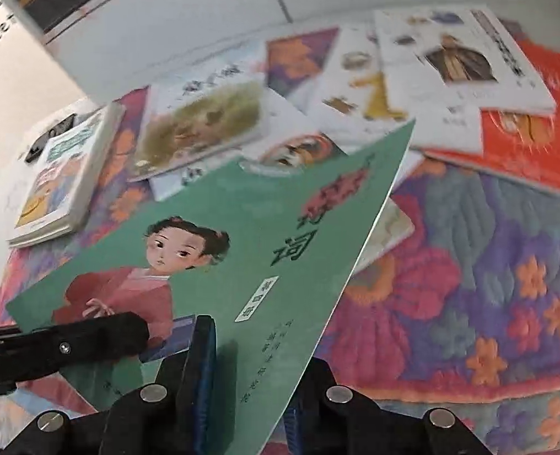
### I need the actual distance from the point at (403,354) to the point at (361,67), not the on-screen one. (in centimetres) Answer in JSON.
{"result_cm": 27.3}

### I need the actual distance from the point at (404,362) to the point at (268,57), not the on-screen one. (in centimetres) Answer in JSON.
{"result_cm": 37.4}

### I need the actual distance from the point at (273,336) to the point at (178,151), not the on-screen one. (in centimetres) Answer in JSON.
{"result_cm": 28.5}

